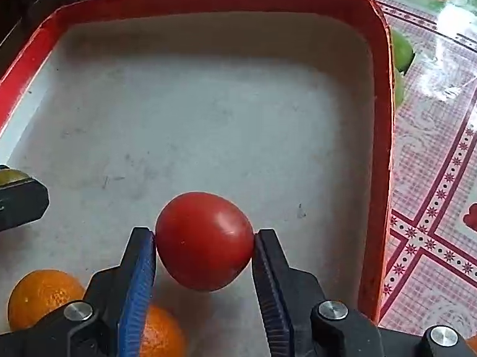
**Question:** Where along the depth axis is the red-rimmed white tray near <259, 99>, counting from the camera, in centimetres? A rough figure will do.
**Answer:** I'd say 18 cm.

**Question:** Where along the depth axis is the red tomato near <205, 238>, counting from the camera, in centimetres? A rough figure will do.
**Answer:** I'd say 11 cm.

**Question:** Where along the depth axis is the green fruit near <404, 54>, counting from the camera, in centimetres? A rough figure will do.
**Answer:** I'd say 18 cm.

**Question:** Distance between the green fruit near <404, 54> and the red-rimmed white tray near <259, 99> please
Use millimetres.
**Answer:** roughly 85 mm

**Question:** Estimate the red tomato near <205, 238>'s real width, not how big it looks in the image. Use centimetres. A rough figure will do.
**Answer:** Looks like 3 cm.

